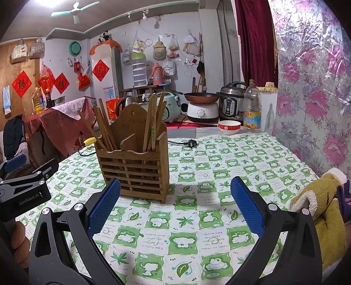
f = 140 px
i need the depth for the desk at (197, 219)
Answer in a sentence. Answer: The estimated depth of the desk at (197, 219) from the camera is 21.2 centimeters.
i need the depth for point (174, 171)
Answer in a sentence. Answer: The estimated depth of point (174, 171) from the camera is 37.7 centimeters.
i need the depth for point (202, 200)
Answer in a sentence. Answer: The estimated depth of point (202, 200) from the camera is 26.0 centimeters.
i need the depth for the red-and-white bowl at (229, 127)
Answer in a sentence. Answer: The estimated depth of the red-and-white bowl at (229, 127) from the camera is 62.6 centimeters.
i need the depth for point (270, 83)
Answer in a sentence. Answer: The estimated depth of point (270, 83) from the camera is 50.9 centimeters.
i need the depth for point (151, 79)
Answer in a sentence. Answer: The estimated depth of point (151, 79) from the camera is 207.6 centimeters.
